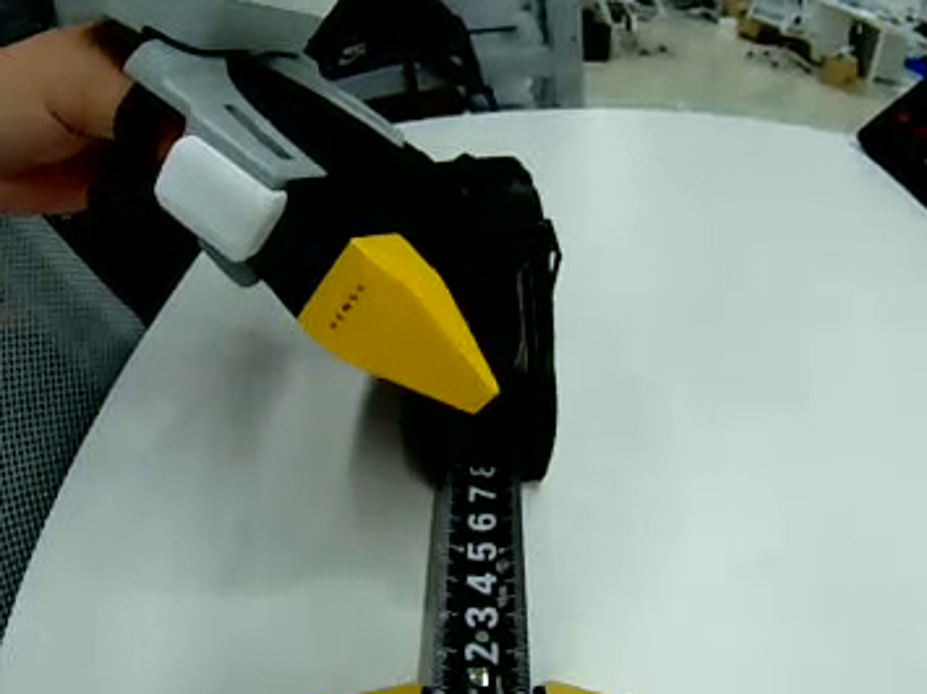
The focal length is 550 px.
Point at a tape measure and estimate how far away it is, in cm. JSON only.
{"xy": [479, 580], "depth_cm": 12.9}
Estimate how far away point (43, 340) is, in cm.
22.1
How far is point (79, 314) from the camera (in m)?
0.241
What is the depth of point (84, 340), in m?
0.244
